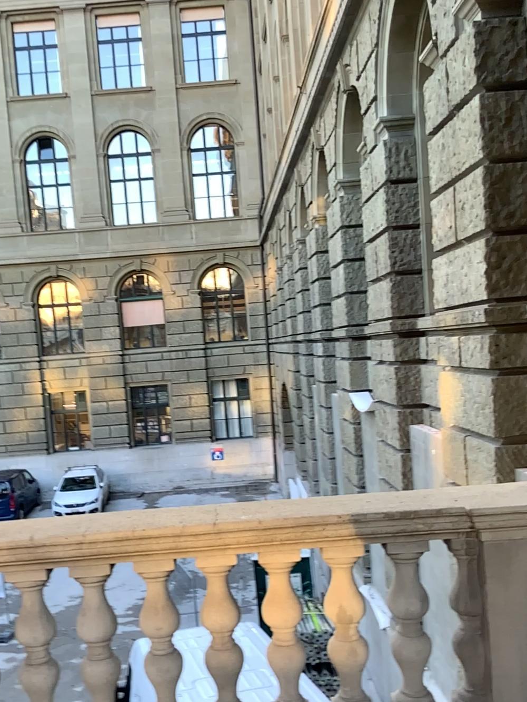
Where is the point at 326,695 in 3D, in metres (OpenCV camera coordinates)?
(0.22, 1.23, 2.93)

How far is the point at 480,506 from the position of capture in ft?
9.37

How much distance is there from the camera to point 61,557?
288 centimetres

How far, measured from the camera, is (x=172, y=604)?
291cm

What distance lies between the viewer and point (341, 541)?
2.92 m

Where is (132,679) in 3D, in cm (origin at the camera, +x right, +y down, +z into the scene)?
(-47, 118, 292)

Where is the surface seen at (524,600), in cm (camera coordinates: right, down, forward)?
(90, 86, 290)

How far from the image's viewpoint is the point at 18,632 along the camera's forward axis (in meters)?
2.92

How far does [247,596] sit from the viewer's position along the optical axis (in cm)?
292

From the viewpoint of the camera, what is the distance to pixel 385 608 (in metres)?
2.96

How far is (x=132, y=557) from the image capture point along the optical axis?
9.47ft

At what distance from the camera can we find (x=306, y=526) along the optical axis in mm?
2920
